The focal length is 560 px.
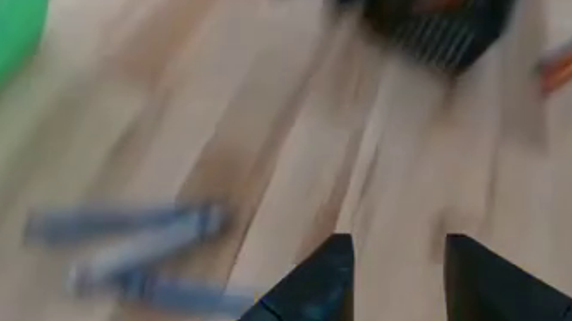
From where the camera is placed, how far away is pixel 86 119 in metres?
0.331

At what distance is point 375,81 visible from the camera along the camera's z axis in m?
0.397

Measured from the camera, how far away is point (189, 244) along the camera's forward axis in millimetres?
294

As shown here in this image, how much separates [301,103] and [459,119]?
116 mm

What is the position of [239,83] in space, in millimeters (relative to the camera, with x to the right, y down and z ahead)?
(-29, -50, 370)

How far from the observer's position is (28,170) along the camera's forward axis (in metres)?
0.305

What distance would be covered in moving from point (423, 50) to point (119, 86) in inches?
8.34

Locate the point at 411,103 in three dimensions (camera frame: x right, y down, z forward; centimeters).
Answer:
(9.0, -4.0, 38.9)

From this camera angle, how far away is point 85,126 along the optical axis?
328mm

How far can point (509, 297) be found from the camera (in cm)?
7.3

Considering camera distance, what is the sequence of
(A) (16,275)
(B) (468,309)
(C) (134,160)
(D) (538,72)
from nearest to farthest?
(B) (468,309) → (A) (16,275) → (C) (134,160) → (D) (538,72)

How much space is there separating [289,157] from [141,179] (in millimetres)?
86

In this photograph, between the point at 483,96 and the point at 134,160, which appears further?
the point at 483,96

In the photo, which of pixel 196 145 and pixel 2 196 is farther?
pixel 196 145

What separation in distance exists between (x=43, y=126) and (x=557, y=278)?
31.2 centimetres

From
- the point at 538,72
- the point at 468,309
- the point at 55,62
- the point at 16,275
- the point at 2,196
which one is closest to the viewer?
the point at 468,309

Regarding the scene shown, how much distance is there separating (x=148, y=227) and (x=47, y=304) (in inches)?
2.29

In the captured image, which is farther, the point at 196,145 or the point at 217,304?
the point at 196,145

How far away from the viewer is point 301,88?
378mm

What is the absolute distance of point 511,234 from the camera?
0.337 m

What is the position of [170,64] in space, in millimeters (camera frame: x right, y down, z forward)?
(-72, -62, 369)

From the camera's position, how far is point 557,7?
1.670ft

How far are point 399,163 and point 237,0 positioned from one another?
174 millimetres
